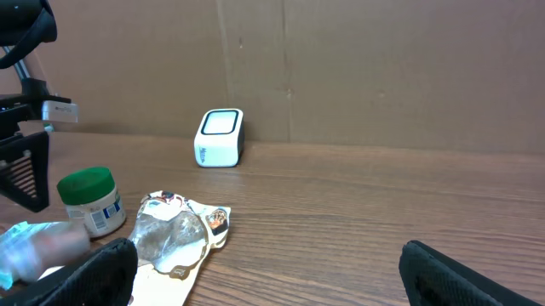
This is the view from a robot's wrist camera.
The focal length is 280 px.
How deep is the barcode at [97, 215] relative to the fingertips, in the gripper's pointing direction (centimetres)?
23.2 cm
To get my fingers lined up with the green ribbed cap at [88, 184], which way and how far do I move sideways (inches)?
left 9.7 in
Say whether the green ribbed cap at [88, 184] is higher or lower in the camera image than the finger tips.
higher
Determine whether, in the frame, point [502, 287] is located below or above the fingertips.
below
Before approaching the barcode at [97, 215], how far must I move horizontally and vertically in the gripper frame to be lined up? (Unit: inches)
left 9.4 in / down 6.5 in
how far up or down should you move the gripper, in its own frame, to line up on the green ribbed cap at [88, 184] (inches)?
down 4.8 in
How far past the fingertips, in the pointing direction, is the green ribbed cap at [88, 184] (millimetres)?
244 mm
